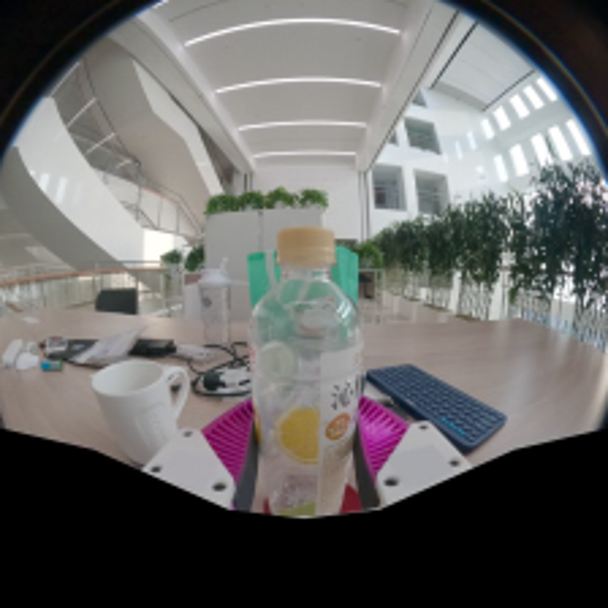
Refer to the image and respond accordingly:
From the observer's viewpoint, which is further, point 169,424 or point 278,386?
point 169,424

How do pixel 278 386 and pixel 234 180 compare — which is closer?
pixel 278 386

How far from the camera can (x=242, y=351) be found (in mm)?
581

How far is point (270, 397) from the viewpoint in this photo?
99 mm

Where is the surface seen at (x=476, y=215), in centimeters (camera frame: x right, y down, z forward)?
(202.2, -102.0, 209.0)

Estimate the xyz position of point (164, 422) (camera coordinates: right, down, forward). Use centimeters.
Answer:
(-13.9, 11.8, 18.2)

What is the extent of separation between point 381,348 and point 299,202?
9.468ft

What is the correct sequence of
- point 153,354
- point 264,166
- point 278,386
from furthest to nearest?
point 264,166
point 153,354
point 278,386

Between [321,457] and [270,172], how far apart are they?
7771 mm

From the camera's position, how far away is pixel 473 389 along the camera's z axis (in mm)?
325

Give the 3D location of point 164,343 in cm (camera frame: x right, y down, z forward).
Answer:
(-36.0, 10.5, 53.0)

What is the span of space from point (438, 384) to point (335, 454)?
34.0 cm

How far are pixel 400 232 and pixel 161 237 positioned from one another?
17.083ft

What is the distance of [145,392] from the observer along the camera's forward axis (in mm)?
165

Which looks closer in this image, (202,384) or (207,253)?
(202,384)

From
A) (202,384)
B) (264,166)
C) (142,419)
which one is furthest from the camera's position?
(264,166)

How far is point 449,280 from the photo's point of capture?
3.042 metres

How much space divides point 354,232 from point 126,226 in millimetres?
5869

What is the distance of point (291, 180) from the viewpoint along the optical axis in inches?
258.72

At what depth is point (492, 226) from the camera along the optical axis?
1.872 meters

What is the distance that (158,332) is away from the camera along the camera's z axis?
0.721 meters

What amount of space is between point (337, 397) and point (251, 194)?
3.390m

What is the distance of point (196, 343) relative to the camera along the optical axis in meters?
0.632
